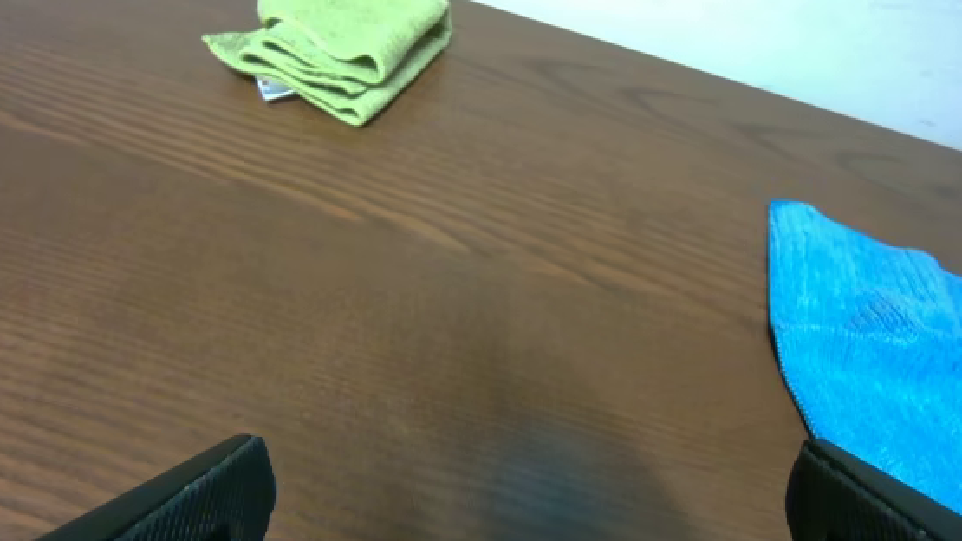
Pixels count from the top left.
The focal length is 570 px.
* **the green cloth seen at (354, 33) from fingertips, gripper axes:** 12.0 centimetres left, 4.8 centimetres up and 35.0 centimetres forward
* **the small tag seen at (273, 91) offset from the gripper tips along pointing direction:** 30.9 centimetres
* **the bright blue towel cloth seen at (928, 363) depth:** 33.6 centimetres
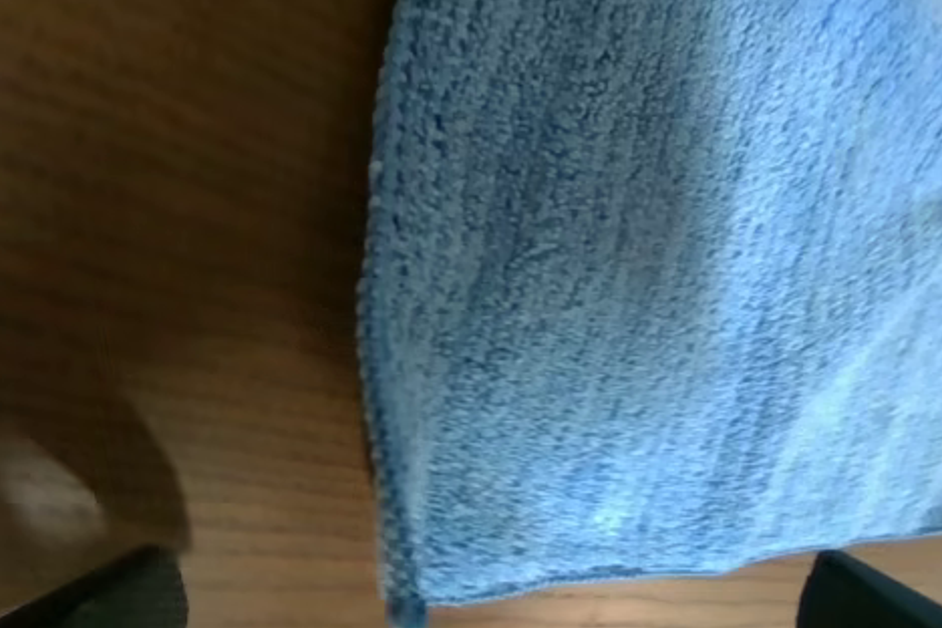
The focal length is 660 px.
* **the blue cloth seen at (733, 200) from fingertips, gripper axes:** 5.8 centimetres right, 3.8 centimetres up and 8.0 centimetres forward
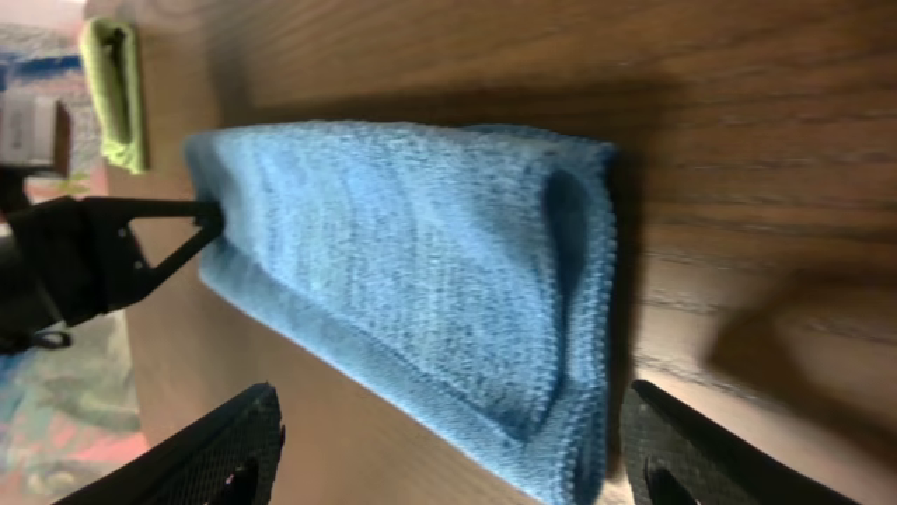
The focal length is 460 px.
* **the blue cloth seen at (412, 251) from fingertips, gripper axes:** 1.1 centimetres left, 0.5 centimetres up and 7.1 centimetres forward
